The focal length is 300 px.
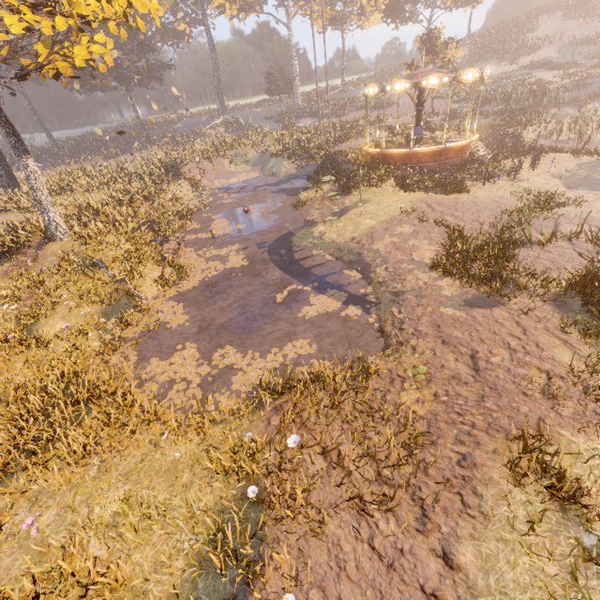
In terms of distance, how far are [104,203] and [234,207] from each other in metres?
8.60

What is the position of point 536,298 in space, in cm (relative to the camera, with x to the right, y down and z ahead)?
(608, -4, 771)

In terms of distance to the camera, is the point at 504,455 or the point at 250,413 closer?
the point at 504,455

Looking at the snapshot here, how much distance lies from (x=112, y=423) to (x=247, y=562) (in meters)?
4.24

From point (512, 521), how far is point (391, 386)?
2914 millimetres

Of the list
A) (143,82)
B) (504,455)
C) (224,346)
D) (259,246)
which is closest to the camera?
(504,455)

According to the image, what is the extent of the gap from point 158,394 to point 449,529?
642cm

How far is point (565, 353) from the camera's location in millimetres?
5852

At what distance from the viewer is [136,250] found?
12.8 meters

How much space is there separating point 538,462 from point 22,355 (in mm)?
12269

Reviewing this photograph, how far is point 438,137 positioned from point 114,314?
24.5 m

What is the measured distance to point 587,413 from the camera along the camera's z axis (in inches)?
198

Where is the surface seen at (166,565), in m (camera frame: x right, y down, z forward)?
(-1.78, 3.55, 4.00)

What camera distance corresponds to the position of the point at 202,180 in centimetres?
2667

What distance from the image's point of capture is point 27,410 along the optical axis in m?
7.26

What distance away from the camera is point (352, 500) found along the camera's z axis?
449cm

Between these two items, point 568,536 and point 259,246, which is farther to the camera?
point 259,246

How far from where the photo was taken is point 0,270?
13938 millimetres

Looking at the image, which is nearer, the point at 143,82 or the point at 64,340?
the point at 64,340

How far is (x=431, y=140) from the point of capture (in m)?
22.0

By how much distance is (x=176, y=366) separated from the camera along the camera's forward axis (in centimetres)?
805

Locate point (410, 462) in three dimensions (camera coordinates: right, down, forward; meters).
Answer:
(1.83, 2.70, 4.99)

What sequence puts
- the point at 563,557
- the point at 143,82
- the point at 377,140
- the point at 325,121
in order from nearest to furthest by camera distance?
the point at 563,557, the point at 377,140, the point at 325,121, the point at 143,82
